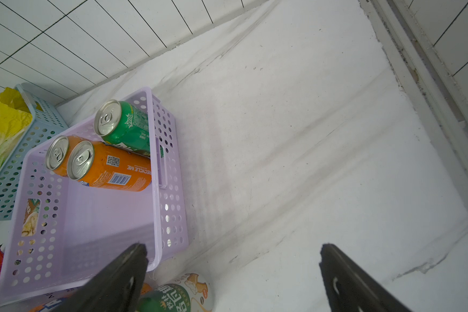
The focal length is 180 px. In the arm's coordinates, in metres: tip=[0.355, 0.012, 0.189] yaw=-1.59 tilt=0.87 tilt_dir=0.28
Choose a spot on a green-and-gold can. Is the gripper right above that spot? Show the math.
Green-and-gold can: pixel (187, 294)
Going straight down, the gripper lands at: (276, 234)
Error right in the picture ≈ -0.107 m
Error up in the picture ≈ -0.064 m
Picture right, in the arm's axes = (cos(yaw), sin(yaw)) = (cos(-1.59), sin(-1.59)) = (-0.019, -1.000)
Picture up, in the arm's axes = (-sin(yaw), cos(yaw)) = (1.000, -0.019)
Move = error right · picture right + error up · picture up = -0.107 · (-0.019, -1.000) + (-0.064) · (1.000, -0.019) = (-0.062, 0.108) m
New position = tip + move = (0.355, 0.012) + (-0.062, 0.108) = (0.293, 0.120) m
Length of the move = √((-0.062)² + 0.108²) = 0.125 m
Lined up (within 0.02 m)? 0.125 ≥ 0.02, so no
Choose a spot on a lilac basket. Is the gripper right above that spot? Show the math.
Lilac basket: pixel (92, 221)
Going straight down, the gripper lands at: (276, 234)
Error right in the picture ≈ -0.375 m
Error up in the picture ≈ 0.014 m
Picture right, in the arm's axes = (cos(yaw), sin(yaw)) = (cos(-1.59), sin(-1.59)) = (-0.019, -1.000)
Picture up, in the arm's axes = (-sin(yaw), cos(yaw)) = (1.000, -0.019)
Move = error right · picture right + error up · picture up = -0.375 · (-0.019, -1.000) + 0.014 · (1.000, -0.019) = (0.021, 0.375) m
New position = tip + move = (0.355, 0.012) + (0.021, 0.375) = (0.376, 0.387) m
Length of the move = √(0.021² + 0.375²) = 0.376 m
Lined up (within 0.02 m)? 0.376 ≥ 0.02, so no
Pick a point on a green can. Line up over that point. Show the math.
Green can: pixel (120, 124)
Going straight down, the gripper lands at: (276, 234)
Error right in the picture ≈ -0.194 m
Error up in the picture ≈ 0.135 m
Picture right, in the arm's axes = (cos(yaw), sin(yaw)) = (cos(-1.59), sin(-1.59)) = (-0.019, -1.000)
Picture up, in the arm's axes = (-sin(yaw), cos(yaw)) = (1.000, -0.019)
Move = error right · picture right + error up · picture up = -0.194 · (-0.019, -1.000) + 0.135 · (1.000, -0.019) = (0.139, 0.191) m
New position = tip + move = (0.355, 0.012) + (0.139, 0.191) = (0.494, 0.203) m
Length of the move = √(0.139² + 0.191²) = 0.236 m
Lined up before the move (within 0.02 m)? 0.236 ≥ 0.02, so no
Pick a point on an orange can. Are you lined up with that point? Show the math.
Orange can: pixel (101, 165)
Going straight down, the gripper lands at: (276, 234)
Error right in the picture ≈ -0.227 m
Error up in the picture ≈ 0.084 m
Picture right, in the arm's axes = (cos(yaw), sin(yaw)) = (cos(-1.59), sin(-1.59)) = (-0.019, -1.000)
Picture up, in the arm's axes = (-sin(yaw), cos(yaw)) = (1.000, -0.019)
Move = error right · picture right + error up · picture up = -0.227 · (-0.019, -1.000) + 0.084 · (1.000, -0.019) = (0.088, 0.225) m
New position = tip + move = (0.355, 0.012) + (0.088, 0.225) = (0.443, 0.237) m
Length of the move = √(0.088² + 0.225²) = 0.242 m
Lined up (within 0.02 m)? 0.242 ≥ 0.02, so no
